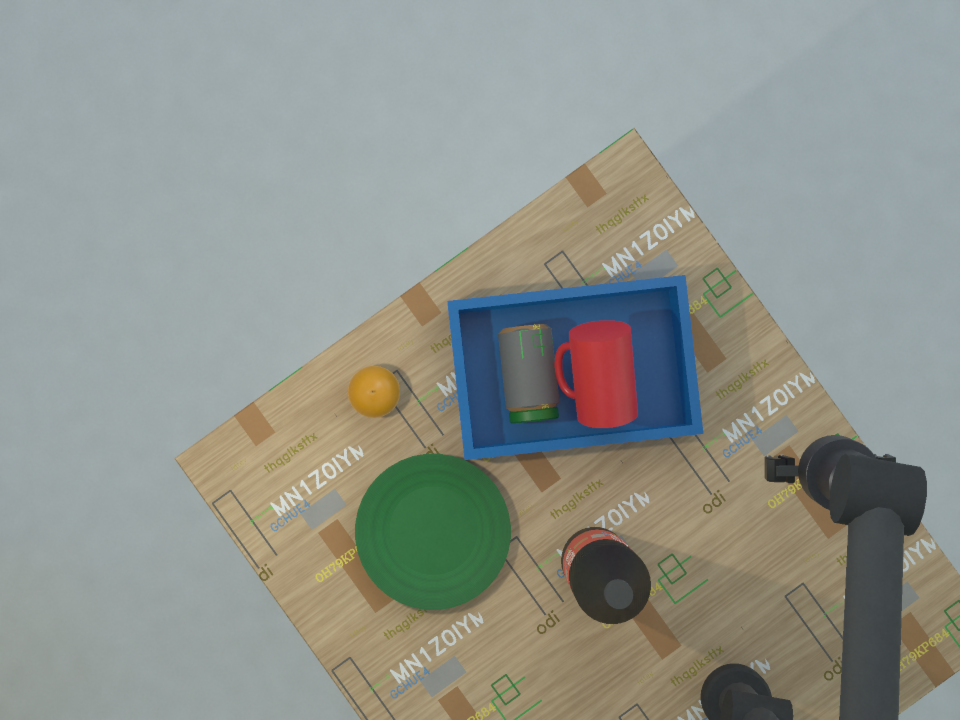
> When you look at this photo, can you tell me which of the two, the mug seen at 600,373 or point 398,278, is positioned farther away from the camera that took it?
Point 398,278
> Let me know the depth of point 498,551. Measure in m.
1.78 meters
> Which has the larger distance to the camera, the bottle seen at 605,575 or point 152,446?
Point 152,446
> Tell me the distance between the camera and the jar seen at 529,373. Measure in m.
1.73 meters
